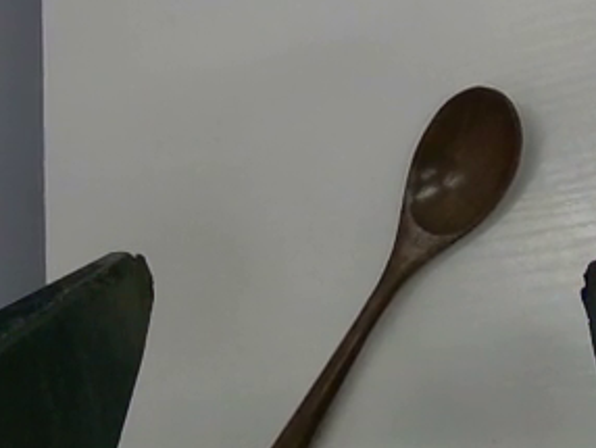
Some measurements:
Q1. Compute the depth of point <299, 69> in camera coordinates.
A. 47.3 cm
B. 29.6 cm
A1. B

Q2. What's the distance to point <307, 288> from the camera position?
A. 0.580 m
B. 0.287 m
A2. B

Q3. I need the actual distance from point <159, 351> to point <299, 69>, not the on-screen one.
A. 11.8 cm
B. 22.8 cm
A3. A

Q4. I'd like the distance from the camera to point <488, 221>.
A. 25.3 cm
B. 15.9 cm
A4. A

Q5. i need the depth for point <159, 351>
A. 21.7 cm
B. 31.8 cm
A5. B

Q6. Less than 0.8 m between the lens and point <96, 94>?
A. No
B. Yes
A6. B

